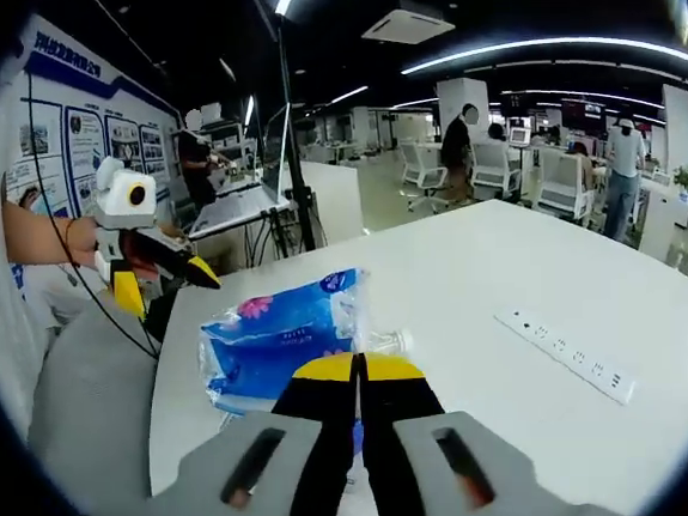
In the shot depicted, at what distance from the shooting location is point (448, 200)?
3301 mm

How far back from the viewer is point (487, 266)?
50.2cm

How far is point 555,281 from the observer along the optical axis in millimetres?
394

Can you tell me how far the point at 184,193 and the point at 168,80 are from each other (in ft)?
7.18

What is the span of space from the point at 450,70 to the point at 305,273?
6174mm

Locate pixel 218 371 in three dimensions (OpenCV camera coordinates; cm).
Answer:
(-9.6, 8.9, 16.3)

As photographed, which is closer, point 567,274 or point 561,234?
point 567,274

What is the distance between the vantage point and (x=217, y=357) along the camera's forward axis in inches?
6.58

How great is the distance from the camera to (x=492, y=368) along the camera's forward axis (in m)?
0.28

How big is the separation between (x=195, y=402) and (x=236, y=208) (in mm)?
525

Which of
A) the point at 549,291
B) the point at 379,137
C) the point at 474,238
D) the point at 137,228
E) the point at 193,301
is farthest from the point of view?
the point at 379,137

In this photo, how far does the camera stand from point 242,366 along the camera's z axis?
15.7 centimetres

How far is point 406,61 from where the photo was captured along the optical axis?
3836 mm

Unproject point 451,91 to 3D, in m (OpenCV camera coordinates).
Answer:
(2.502, -3.835, 4.563)

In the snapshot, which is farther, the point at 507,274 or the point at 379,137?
the point at 379,137

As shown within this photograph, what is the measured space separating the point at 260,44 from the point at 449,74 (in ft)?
14.31

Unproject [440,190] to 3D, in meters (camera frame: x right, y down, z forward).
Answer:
(1.361, -0.928, 3.281)

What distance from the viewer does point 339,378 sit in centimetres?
8.4

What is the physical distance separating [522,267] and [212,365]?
1.927 feet

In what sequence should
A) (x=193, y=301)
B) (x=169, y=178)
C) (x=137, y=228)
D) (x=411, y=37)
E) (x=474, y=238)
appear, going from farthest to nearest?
(x=169, y=178) → (x=411, y=37) → (x=474, y=238) → (x=193, y=301) → (x=137, y=228)

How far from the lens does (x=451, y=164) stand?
3107 mm

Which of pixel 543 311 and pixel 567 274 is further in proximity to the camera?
pixel 567 274

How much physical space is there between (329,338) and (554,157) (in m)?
2.62
